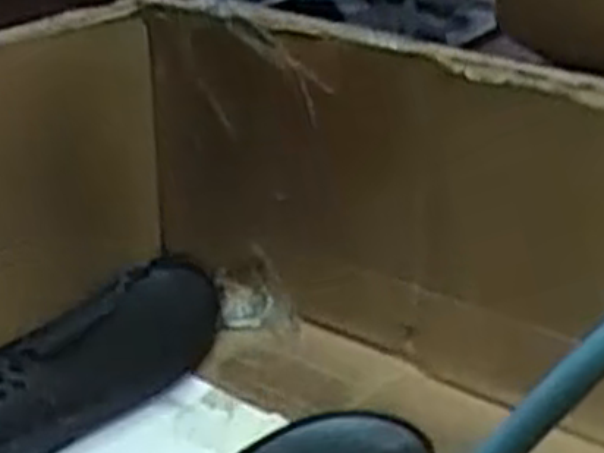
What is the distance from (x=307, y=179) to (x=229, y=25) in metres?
0.122

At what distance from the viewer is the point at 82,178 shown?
2.531ft

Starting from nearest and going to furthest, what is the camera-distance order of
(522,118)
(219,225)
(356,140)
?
(522,118), (356,140), (219,225)

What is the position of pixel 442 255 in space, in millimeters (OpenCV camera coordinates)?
(94, 20, 785)

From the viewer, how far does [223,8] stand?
31.98 inches

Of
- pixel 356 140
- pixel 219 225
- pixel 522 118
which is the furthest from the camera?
pixel 219 225

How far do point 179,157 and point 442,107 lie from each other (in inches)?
9.04

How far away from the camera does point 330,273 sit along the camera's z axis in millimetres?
841

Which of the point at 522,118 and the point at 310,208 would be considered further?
the point at 310,208

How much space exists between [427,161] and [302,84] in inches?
4.05

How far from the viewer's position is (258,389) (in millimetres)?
816

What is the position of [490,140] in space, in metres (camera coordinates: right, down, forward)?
(0.114, -0.052, 0.712)

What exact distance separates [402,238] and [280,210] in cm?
10.0

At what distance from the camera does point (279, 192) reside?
83.5cm

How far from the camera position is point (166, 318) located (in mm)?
854

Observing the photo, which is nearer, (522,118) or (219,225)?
(522,118)

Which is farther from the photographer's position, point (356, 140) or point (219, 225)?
point (219, 225)

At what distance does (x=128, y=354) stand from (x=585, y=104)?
36.0cm

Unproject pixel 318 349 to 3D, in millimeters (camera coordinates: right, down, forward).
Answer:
(12, 91, 838)

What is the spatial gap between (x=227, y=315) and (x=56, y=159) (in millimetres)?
188

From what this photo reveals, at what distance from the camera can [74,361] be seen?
2.642 feet

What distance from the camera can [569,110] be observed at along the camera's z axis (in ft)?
2.246

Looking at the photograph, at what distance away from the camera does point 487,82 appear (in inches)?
27.71
